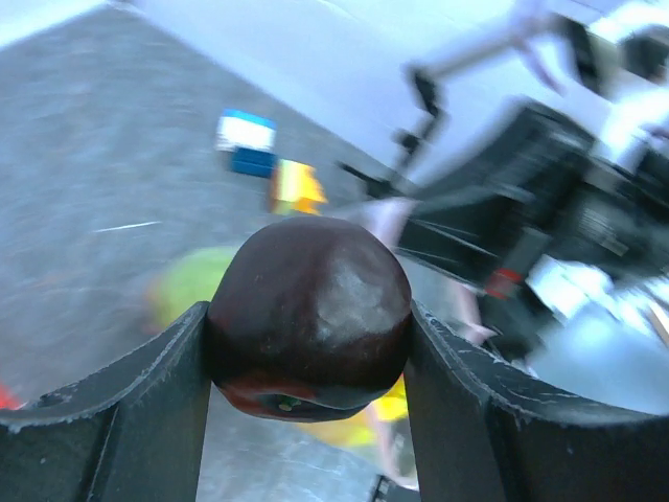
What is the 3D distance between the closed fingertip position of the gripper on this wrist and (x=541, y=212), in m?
0.165

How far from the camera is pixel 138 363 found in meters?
0.089

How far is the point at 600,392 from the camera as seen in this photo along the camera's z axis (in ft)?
2.202

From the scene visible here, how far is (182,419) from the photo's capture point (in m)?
0.089

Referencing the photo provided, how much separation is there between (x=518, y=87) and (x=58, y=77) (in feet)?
2.150

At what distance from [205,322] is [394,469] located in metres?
0.215

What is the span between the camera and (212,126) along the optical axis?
0.680 metres

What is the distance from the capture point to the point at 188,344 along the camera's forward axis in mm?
104

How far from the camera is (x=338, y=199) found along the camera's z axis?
27.28 inches

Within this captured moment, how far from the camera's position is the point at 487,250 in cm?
27.4

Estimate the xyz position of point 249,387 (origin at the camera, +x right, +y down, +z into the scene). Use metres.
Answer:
(-0.022, 0.035, 0.116)

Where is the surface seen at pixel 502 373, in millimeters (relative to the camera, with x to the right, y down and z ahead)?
(31, 23, 86)

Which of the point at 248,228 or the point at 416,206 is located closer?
the point at 416,206

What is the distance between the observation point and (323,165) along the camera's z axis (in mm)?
725

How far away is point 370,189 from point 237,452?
1.308ft

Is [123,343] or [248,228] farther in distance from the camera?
[248,228]

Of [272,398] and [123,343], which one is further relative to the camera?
[123,343]

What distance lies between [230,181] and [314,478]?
0.392 meters

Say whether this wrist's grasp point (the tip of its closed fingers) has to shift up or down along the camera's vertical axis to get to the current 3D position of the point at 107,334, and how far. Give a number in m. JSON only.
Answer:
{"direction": "down", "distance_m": 0.066}

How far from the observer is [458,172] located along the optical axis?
269 mm

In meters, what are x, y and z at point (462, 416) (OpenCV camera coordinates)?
(0.022, 0.028, 0.077)

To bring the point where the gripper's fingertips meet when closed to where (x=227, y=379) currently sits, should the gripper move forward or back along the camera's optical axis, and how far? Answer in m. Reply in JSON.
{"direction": "back", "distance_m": 0.030}

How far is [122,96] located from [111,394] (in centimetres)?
67.8

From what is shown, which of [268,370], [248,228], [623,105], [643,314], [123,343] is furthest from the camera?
[643,314]

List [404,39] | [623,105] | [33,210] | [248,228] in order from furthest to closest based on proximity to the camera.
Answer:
[404,39]
[248,228]
[33,210]
[623,105]

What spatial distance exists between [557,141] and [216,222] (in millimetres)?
438

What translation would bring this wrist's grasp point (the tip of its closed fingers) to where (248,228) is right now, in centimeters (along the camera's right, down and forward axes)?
(-10.6, -4.9, 44.7)
